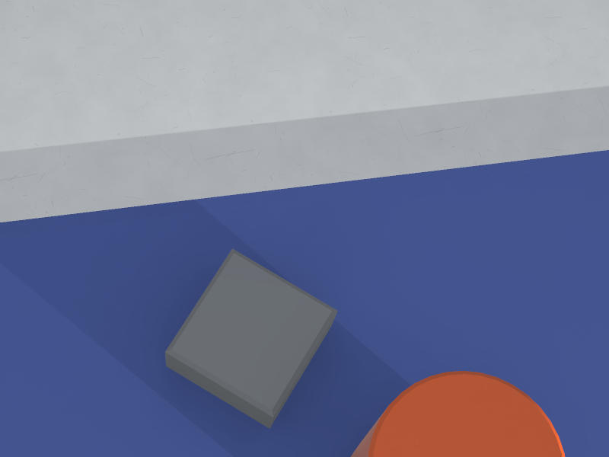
Question: Looking at this photo, what's the depth of the block near (250, 337) in meters?
Answer: 0.33

Question: Looking at this photo, what's the depth of the spot at pixel (231, 183) in meters?
Answer: 2.00

Question: Looking at this photo, what's the depth of the spot at pixel (10, 114) in meters?
Answer: 2.01

Question: Looking at this photo, what's the depth of the spot at pixel (180, 193) in meters?
Answer: 1.99

Question: Looking at this photo, what's the depth of the spot at pixel (47, 107) in meters?
Answer: 2.02

Question: Looking at this photo, what's the depth of the spot at pixel (572, 129) in meters?
Answer: 2.09

Question: Quick one: depth of the spot at pixel (27, 221) in meters?
Answer: 0.36

